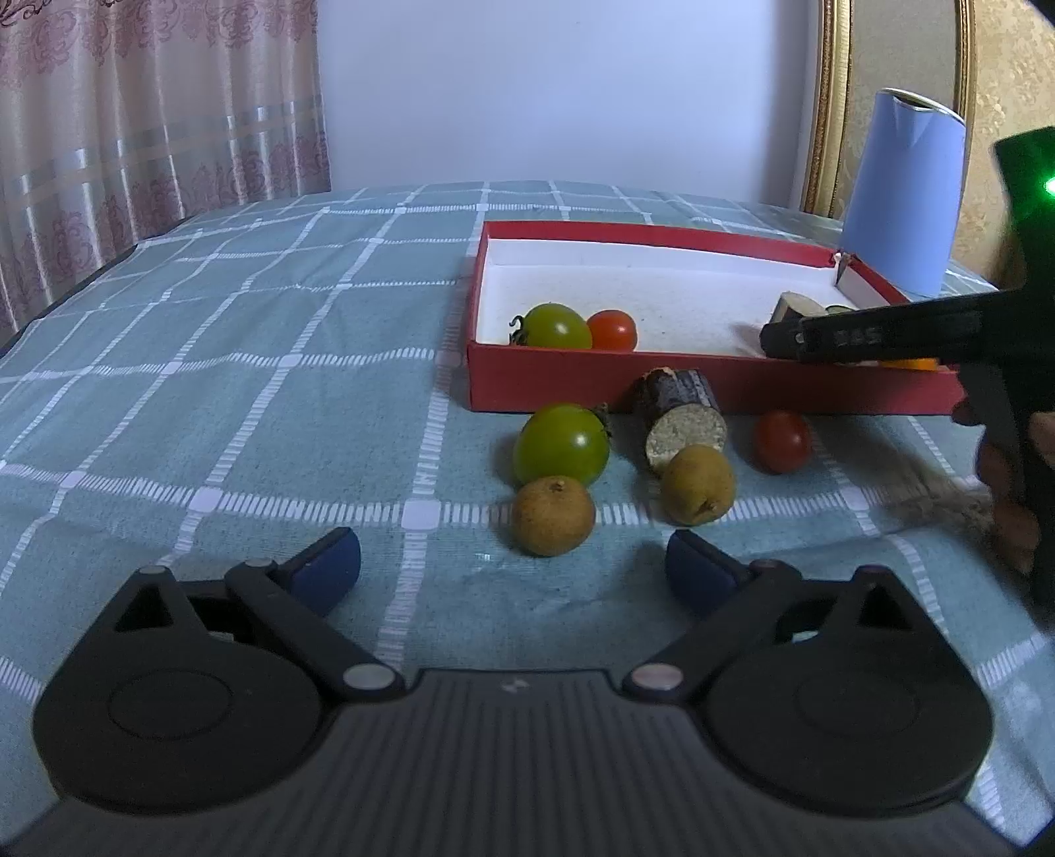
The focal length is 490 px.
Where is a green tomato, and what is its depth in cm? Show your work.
Pixel: (560, 445)
Endpoints: (515, 443), (611, 446)
Size in the image = sqrt((611 - 515)^2 + (446 - 443)^2) = 96 px
Real size ≈ 3.3 cm
Distance from the camera = focal length * real size / size in the image = 490 * 3.3 / 96 = 16.8 cm
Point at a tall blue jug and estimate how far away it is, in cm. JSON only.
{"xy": [906, 198], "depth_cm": 36.4}
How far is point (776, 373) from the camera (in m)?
0.199
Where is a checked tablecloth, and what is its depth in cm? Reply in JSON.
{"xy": [264, 395], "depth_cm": 22.5}
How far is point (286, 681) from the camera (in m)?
0.055
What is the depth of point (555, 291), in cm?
31.6
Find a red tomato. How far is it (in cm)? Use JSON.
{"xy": [783, 440], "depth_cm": 17.9}
